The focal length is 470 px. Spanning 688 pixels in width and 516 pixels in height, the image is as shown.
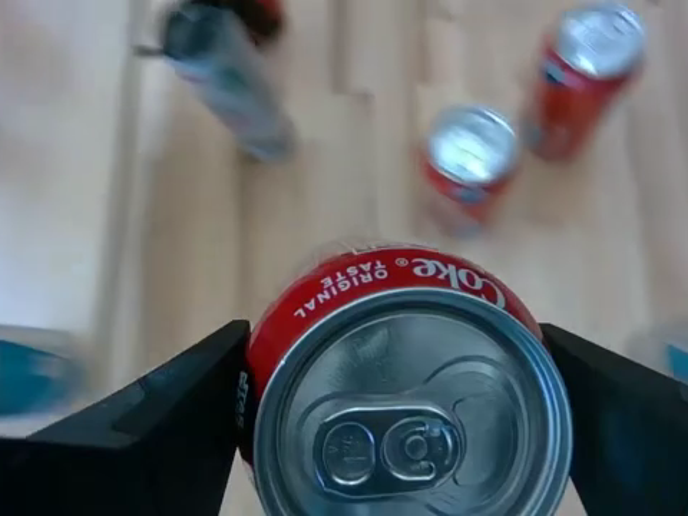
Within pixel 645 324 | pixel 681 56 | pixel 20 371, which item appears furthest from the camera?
pixel 681 56

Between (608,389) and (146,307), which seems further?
(146,307)

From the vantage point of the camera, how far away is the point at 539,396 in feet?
0.250

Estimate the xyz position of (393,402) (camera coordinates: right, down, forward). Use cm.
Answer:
(0.8, 2.3, 7.5)

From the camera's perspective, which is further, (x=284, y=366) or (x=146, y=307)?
(x=146, y=307)

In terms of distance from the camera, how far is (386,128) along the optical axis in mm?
443

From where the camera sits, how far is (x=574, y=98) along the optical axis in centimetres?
31.6

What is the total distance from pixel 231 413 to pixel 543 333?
67 millimetres

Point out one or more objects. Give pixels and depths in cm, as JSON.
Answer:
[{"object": "red Coke can", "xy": [406, 387], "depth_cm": 7.6}]

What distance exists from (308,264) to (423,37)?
0.251 m

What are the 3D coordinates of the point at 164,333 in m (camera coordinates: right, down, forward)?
(-0.170, 0.071, 0.441)

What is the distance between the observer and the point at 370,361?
0.249 feet

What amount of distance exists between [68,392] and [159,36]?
24.2 cm

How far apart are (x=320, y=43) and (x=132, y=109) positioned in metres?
0.224

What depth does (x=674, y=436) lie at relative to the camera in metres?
0.063

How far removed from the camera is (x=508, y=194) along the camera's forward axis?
0.408 metres

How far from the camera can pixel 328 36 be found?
0.477m

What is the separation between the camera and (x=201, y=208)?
1.514 ft
